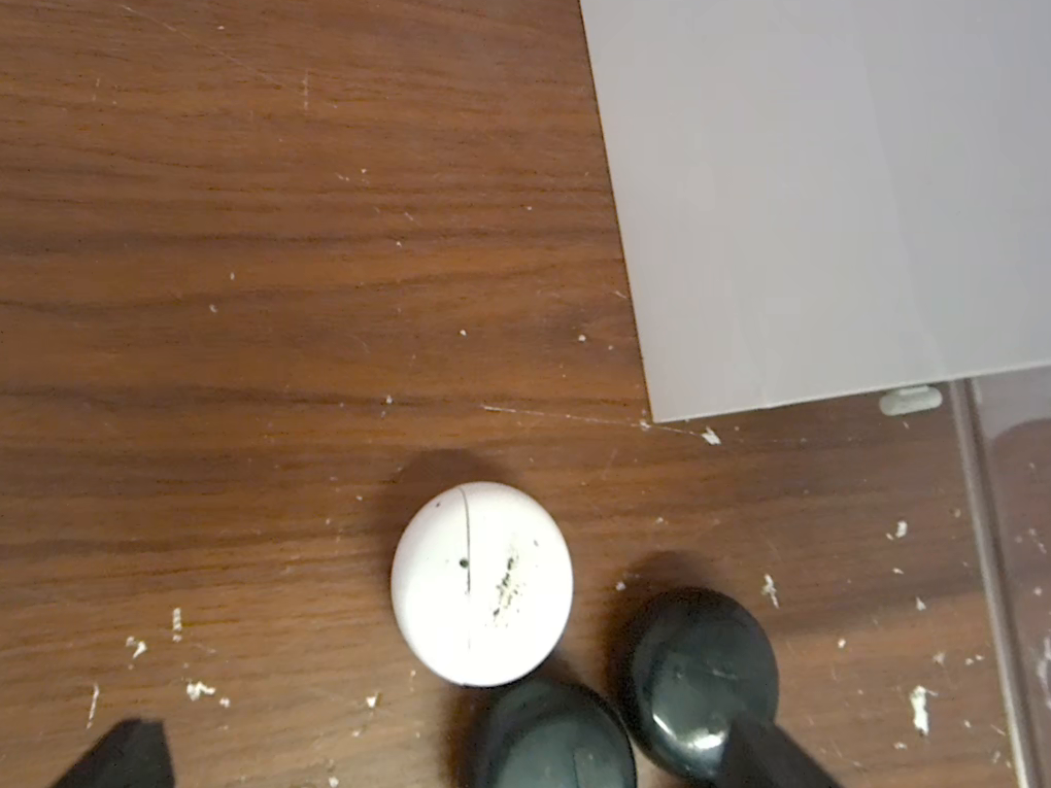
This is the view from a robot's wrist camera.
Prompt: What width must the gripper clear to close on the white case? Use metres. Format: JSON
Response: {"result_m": 0.049}

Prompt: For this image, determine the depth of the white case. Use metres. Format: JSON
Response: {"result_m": 0.179}

